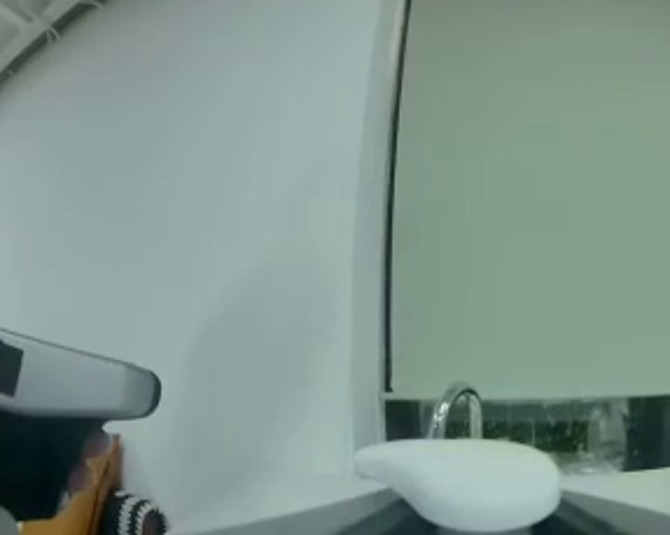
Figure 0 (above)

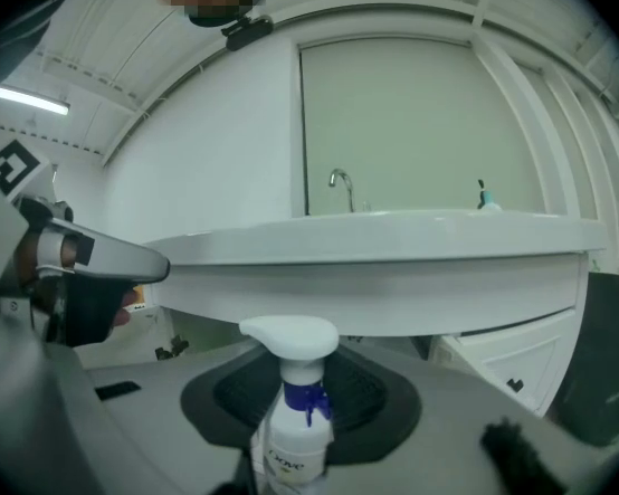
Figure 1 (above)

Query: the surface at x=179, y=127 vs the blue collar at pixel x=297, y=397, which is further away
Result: The surface at x=179, y=127
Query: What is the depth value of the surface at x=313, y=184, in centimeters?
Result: Roughly 86.6 cm
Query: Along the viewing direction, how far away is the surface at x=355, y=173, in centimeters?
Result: Roughly 80.4 cm
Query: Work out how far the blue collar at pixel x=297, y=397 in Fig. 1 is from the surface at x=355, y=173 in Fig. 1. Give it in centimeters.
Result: Roughly 89.3 cm
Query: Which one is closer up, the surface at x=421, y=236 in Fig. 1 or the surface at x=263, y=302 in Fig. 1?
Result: The surface at x=421, y=236 in Fig. 1
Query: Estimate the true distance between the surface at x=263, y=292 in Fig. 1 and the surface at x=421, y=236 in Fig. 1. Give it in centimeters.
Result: Roughly 19.9 cm
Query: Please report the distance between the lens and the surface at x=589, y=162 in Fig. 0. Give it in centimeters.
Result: Roughly 71.8 cm
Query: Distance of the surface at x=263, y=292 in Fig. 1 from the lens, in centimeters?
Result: Roughly 22.0 cm
